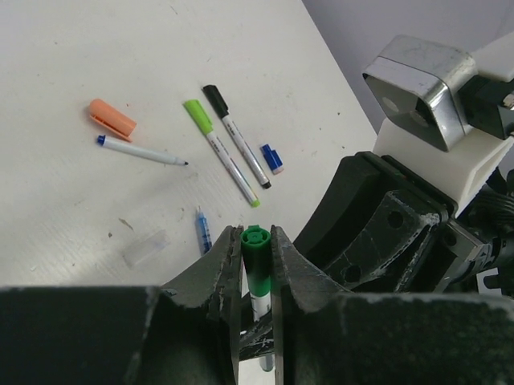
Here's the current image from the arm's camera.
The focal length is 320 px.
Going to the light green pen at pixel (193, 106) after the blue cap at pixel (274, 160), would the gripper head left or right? left
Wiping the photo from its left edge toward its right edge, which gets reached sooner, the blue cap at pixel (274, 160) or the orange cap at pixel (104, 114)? the orange cap
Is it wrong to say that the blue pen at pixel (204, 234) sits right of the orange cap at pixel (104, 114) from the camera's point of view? no
